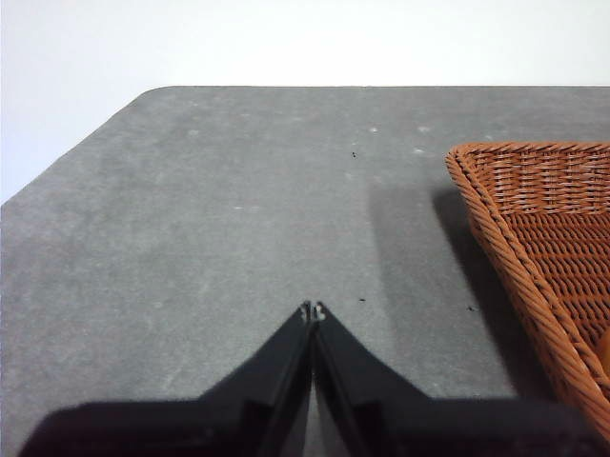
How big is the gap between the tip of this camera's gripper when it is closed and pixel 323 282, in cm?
18.7

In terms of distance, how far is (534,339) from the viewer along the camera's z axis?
25.2 centimetres

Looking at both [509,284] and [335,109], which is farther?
[335,109]

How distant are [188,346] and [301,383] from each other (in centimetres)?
18.4

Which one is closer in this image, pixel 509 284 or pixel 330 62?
pixel 509 284

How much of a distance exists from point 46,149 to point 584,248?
2.790 ft

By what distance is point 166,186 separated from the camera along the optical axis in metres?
0.446

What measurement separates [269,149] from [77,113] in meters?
0.450

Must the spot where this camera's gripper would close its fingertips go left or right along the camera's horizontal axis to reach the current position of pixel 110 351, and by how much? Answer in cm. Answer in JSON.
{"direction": "left", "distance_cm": 12.4}

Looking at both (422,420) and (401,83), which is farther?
(401,83)

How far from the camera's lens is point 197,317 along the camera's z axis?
0.290 metres

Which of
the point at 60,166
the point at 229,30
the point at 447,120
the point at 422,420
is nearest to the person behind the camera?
the point at 422,420

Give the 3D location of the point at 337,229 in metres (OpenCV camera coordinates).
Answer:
(0.022, 0.001, 0.377)

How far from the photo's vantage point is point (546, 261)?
32.0cm

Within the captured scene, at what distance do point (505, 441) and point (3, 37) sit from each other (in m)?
0.880

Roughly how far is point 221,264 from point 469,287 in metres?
0.186

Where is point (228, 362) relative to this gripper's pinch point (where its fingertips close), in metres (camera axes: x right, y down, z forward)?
(-0.050, 0.053, 0.126)

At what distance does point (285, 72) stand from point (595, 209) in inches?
20.56

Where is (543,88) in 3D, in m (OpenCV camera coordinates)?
(0.384, -0.234, 0.722)

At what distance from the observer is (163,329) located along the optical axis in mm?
281

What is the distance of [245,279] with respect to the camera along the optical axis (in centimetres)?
32.2

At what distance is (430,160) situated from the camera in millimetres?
492

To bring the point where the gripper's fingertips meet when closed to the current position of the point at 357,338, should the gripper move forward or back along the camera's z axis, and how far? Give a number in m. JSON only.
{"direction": "forward", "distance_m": 0.142}

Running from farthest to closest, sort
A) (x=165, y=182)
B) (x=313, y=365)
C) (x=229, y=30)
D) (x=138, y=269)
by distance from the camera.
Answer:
(x=229, y=30), (x=165, y=182), (x=138, y=269), (x=313, y=365)

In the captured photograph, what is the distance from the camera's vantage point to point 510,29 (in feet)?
2.272

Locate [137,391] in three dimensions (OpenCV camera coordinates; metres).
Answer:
(-0.097, 0.091, 0.243)

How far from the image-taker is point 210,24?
2.273 ft
